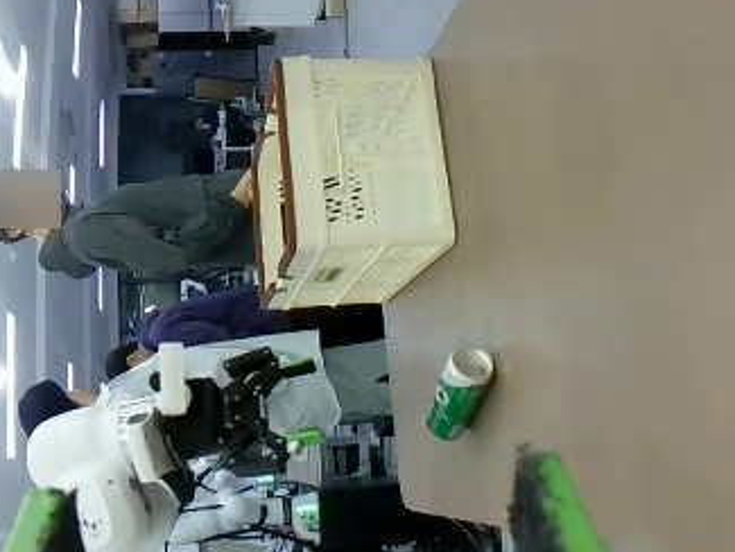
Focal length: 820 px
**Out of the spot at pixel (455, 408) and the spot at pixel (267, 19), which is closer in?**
Closer: the spot at pixel (455, 408)

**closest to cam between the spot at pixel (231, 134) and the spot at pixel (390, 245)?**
The spot at pixel (390, 245), by the look of it.

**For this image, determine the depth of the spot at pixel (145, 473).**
Roughly 82.2 cm from the viewpoint.

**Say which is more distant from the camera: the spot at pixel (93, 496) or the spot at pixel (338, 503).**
The spot at pixel (338, 503), it's more distant.

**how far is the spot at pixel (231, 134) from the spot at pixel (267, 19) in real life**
It's about 89.9 cm.

